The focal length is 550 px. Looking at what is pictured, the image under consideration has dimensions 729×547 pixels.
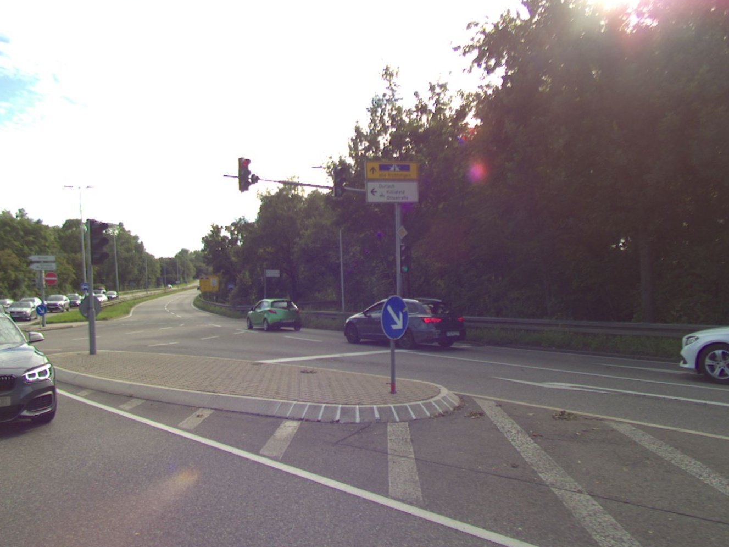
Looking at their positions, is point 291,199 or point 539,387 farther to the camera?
point 291,199

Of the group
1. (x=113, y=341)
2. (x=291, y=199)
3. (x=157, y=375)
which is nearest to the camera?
(x=157, y=375)

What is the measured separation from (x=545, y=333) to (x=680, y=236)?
210 inches

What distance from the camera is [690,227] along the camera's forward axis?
17.4 m

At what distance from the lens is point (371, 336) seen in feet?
55.4

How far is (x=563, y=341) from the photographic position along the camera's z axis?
15.4 metres

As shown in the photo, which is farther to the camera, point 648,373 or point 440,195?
point 440,195

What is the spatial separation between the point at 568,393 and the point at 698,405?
1.61 metres

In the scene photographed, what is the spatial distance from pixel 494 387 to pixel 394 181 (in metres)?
15.9

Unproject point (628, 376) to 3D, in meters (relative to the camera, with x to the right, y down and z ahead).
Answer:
(4.73, 1.81, 10.31)

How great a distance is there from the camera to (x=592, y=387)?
8.89 m

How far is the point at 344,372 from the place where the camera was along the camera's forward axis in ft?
32.9

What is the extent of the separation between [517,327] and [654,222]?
192 inches

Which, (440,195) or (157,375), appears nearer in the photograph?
(157,375)

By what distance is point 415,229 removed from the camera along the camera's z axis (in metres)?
23.8

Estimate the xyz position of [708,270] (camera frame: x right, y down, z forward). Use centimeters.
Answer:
(963, -7, 1635)

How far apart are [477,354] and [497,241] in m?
12.4

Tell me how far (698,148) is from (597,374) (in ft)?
21.7

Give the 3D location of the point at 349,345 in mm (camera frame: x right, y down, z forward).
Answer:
(-507, 2202, 17152)

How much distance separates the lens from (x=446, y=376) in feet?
33.8

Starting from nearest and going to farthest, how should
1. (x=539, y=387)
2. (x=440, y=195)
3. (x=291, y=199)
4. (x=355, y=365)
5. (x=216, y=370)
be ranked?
1. (x=539, y=387)
2. (x=216, y=370)
3. (x=355, y=365)
4. (x=440, y=195)
5. (x=291, y=199)

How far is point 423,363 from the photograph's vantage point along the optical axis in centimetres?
1249

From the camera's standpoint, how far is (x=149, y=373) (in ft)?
32.7
